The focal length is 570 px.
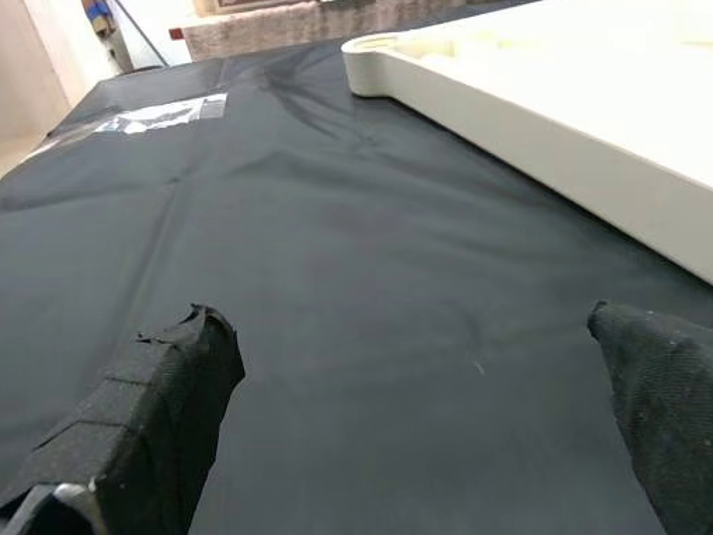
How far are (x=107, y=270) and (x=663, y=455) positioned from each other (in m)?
0.261

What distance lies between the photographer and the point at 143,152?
42.3 cm

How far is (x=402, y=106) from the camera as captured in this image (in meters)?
0.427

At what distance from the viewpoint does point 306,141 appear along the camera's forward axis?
0.389 metres

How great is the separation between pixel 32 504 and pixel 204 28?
1057 millimetres

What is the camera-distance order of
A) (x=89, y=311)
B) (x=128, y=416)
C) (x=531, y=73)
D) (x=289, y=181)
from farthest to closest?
(x=531, y=73)
(x=289, y=181)
(x=89, y=311)
(x=128, y=416)

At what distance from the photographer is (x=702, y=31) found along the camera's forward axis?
1.337ft

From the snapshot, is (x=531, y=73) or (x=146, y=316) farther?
(x=531, y=73)

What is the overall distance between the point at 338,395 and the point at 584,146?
0.150m

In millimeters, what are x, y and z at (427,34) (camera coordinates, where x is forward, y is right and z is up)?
(445, 55, 178)

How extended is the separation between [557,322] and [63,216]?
28.6 cm

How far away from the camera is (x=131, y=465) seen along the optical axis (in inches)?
2.62

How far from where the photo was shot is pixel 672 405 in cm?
7.8

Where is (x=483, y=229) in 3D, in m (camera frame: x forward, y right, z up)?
(0.259, 0.057, 0.017)

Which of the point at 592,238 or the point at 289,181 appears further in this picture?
the point at 289,181

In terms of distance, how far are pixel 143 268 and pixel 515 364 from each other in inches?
7.10

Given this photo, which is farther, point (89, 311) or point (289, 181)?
point (289, 181)

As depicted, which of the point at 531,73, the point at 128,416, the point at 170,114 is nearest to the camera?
the point at 128,416

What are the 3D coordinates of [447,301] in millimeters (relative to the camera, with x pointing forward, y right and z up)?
(220, 35, -13)

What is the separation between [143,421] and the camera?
0.070m

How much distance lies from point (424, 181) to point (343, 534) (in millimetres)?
202

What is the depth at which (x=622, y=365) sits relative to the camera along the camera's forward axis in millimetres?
94

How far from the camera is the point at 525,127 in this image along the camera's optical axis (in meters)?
0.285
